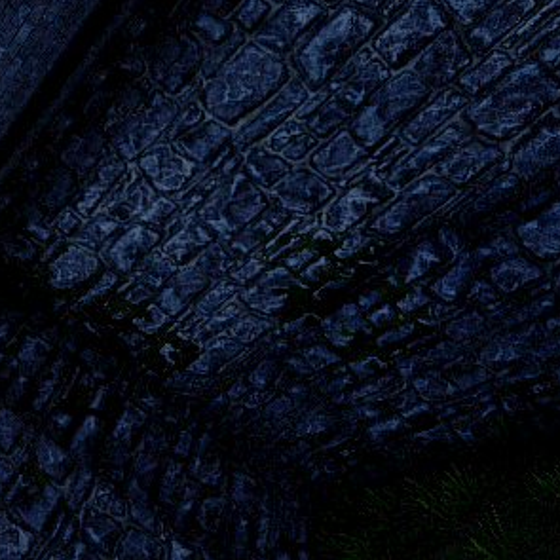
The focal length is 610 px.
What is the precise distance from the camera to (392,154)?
9104 millimetres

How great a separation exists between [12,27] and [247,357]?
7.28 metres

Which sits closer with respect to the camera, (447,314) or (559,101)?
(559,101)

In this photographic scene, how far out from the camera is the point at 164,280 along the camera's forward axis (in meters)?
11.1

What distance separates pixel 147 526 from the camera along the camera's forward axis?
1018 centimetres

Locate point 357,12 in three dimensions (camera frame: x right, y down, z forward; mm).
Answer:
(1038, -3591, 7792)

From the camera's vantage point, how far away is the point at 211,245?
34.4ft

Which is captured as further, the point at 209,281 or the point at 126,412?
the point at 126,412

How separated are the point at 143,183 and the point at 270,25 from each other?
3.38m

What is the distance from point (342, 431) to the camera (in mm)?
12497

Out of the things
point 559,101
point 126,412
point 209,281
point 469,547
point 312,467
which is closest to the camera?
point 559,101

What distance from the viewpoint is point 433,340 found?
1051 cm

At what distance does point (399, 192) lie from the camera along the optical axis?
9514 millimetres

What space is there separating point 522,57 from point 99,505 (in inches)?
357

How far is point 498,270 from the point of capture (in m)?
9.53

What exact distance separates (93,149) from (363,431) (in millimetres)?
7437

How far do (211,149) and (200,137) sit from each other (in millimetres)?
257

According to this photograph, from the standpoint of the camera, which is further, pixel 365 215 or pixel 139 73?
pixel 365 215

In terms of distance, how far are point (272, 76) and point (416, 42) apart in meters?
2.03

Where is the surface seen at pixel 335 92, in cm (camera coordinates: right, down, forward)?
(79, -273, 853)

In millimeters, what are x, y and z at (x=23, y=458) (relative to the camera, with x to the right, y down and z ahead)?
(-3976, 2695, 9567)

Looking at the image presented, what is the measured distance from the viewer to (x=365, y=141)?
29.5 ft

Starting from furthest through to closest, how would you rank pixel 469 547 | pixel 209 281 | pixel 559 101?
1. pixel 209 281
2. pixel 469 547
3. pixel 559 101
